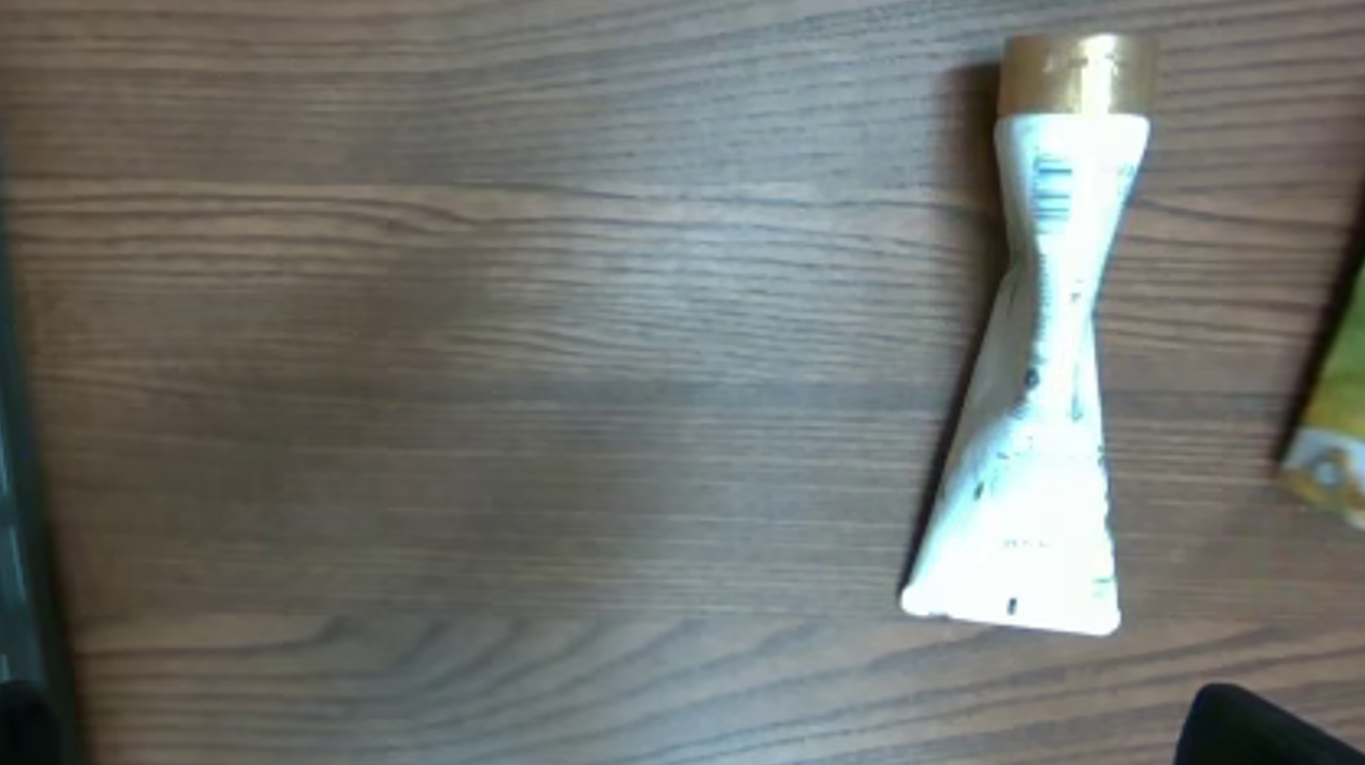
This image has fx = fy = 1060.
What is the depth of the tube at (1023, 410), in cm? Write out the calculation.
Actual size ≈ 20.4 cm
Edge pixels: (1010, 622), (1048, 37)
Apparent size = √((1048 - 1010)² + (622 - 37)²) = 586 px
Depth = focal length × actual size / apparent size = 1060 × 20.4 / 586 = 36.9 cm
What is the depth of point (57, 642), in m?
0.39
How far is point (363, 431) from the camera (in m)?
0.40
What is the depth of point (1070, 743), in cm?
40.8
